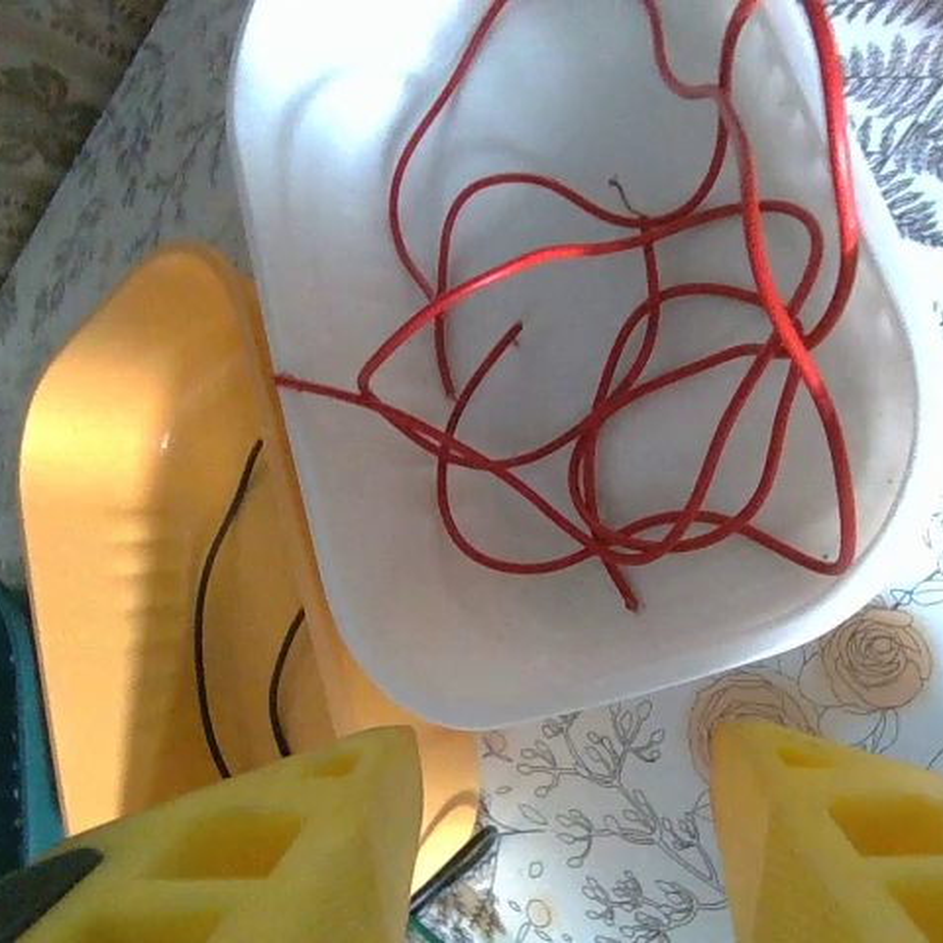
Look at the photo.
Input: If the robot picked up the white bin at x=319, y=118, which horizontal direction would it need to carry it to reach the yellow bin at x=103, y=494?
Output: left
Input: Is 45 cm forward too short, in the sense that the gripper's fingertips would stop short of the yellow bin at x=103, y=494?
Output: no
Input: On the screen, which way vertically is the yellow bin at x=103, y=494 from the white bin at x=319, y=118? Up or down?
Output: down
